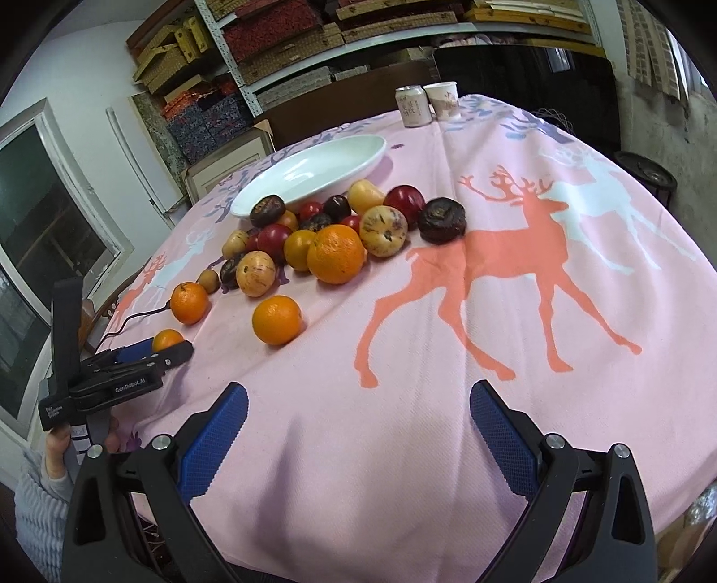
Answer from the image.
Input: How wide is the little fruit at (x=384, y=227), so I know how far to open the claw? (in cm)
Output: My estimate is 3.7 cm.
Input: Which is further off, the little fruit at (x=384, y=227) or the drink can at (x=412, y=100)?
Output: The drink can.
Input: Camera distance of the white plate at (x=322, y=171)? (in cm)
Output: Its depth is about 42.3 cm.
